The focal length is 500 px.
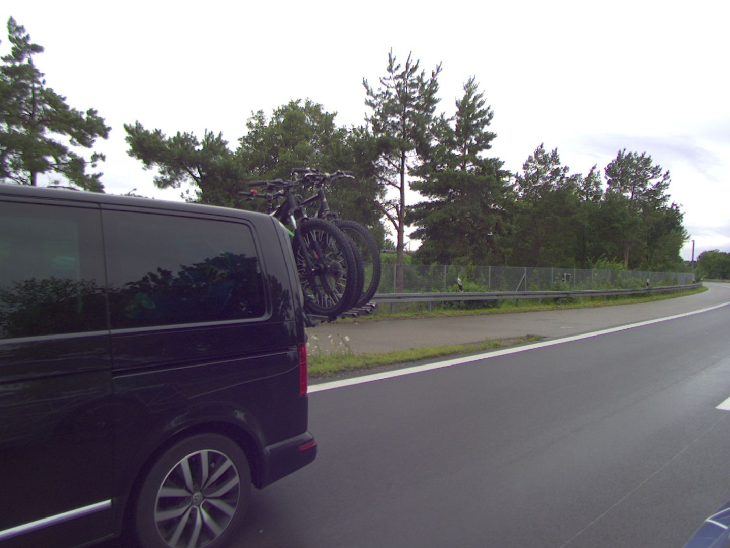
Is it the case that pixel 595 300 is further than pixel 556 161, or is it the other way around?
pixel 556 161

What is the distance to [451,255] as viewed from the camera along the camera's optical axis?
96.6 feet

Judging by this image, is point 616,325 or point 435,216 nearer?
point 616,325

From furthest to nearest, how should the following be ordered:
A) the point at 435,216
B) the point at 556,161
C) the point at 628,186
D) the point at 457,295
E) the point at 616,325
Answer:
the point at 628,186 > the point at 556,161 > the point at 435,216 > the point at 457,295 > the point at 616,325

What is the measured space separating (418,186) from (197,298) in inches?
1005

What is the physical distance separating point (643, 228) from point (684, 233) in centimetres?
2613

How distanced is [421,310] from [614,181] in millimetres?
36772

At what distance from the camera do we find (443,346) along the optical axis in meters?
10.5

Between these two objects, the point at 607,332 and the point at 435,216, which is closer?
the point at 607,332

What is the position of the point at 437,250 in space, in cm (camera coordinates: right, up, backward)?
(375, 120, -2710)

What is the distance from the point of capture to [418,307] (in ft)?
62.6

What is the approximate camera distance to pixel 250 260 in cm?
271

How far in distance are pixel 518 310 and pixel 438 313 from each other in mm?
4697

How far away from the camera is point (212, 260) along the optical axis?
2.62 metres

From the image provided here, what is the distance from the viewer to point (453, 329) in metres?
14.2

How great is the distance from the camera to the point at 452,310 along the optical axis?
19092 mm

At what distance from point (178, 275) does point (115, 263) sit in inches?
14.7

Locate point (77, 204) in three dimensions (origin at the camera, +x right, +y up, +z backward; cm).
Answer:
(-132, 31, -220)

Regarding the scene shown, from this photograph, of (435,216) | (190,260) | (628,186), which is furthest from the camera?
(628,186)

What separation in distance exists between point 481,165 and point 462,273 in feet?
33.5

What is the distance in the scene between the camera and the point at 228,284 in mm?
2691

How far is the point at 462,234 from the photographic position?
27973 mm

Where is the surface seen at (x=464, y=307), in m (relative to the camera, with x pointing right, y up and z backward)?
(3.88, -1.30, -20.49)
